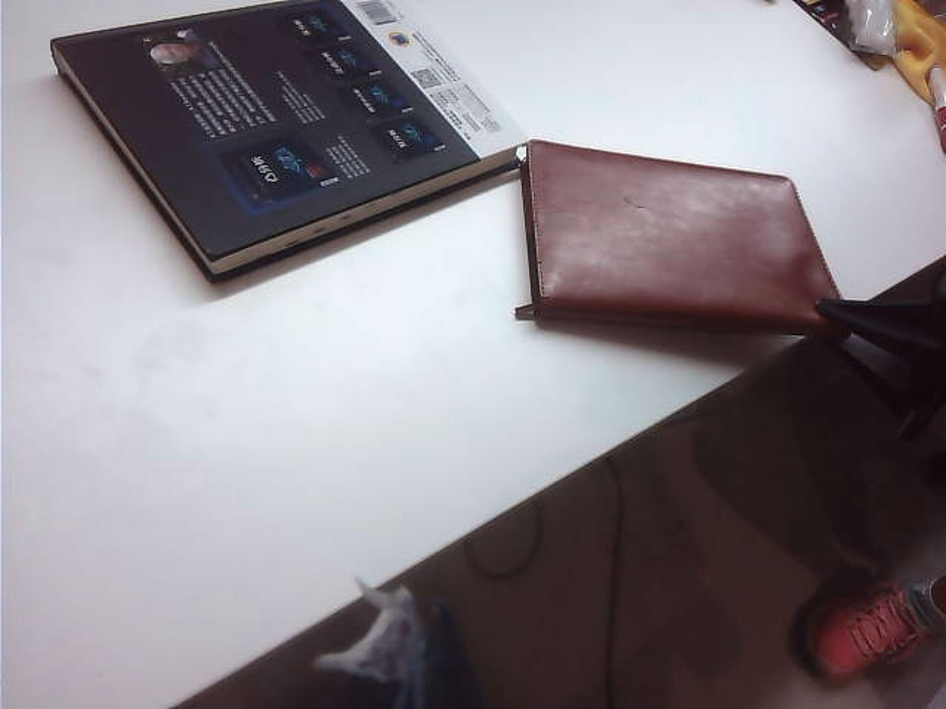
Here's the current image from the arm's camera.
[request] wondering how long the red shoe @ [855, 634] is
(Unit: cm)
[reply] ~19.9 cm
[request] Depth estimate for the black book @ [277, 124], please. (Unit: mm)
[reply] ~411 mm
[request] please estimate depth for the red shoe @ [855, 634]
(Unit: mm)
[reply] ~1220 mm
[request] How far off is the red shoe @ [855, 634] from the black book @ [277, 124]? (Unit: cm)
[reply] ~130.6 cm
